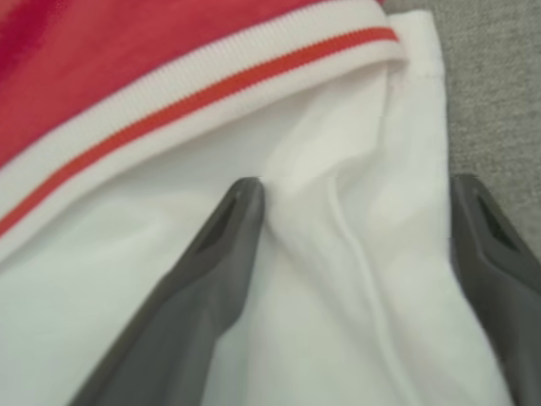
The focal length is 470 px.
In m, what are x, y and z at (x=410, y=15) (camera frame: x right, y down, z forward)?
(0.034, -0.045, 0.106)

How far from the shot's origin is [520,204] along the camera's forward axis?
87 mm

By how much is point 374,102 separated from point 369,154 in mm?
13

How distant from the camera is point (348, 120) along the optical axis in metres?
0.10

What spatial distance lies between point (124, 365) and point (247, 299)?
34 mm

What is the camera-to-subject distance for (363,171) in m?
0.10

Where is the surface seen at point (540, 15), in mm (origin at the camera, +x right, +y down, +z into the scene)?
(62, -43, 96)

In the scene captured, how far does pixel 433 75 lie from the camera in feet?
0.33

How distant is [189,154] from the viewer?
4.38 inches

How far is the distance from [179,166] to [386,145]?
0.157 feet

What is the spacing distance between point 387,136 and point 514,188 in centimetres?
2.8

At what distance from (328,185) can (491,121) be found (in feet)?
0.12

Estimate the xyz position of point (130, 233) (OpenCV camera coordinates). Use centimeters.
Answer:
(-3.1, 0.7, 11.3)

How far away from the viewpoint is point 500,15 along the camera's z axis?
0.10 meters

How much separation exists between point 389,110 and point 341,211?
27 millimetres

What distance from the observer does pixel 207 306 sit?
82mm

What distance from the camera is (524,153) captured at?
89 mm

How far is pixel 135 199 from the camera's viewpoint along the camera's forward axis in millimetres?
114
